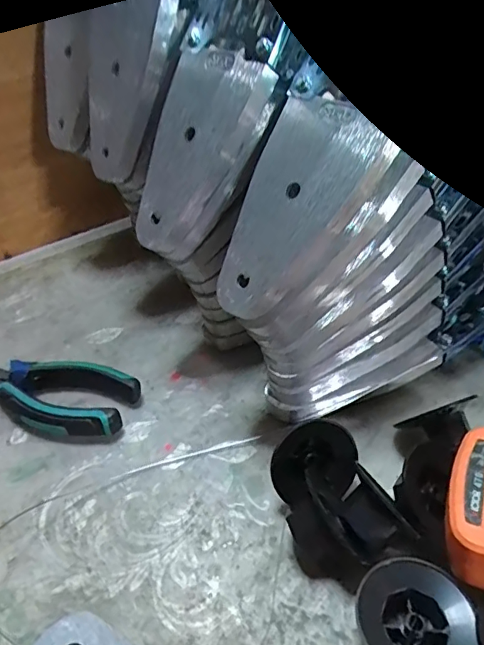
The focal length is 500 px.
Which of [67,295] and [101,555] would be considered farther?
[67,295]

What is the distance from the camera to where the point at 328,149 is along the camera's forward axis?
0.244 metres

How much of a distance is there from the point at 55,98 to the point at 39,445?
27.4 centimetres

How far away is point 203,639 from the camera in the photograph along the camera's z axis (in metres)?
0.221

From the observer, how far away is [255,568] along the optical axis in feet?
0.801

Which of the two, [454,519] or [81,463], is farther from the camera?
[81,463]

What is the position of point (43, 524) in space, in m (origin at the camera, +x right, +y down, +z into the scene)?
(-0.107, 0.109, 0.266)

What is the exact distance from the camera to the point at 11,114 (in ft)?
1.622

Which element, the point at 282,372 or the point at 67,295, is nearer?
the point at 282,372

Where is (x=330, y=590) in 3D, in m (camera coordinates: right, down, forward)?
(0.042, 0.127, 0.235)

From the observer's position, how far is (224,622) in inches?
8.92

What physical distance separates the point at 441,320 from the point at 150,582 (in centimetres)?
23.1

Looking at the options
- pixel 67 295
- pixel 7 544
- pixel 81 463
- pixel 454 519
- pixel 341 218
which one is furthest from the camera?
pixel 67 295

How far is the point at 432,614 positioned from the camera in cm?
21.8

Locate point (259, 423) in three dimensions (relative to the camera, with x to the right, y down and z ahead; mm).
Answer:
(11, 64, 315)

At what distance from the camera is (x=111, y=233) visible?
0.521 m

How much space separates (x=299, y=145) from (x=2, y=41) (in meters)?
0.344

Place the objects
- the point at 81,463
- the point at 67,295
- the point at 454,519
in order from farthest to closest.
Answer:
the point at 67,295, the point at 81,463, the point at 454,519

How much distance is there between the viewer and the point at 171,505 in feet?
0.894

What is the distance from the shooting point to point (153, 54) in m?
0.305

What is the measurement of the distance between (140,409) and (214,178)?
0.508 feet

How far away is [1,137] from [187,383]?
353 millimetres

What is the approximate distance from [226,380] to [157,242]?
109 millimetres
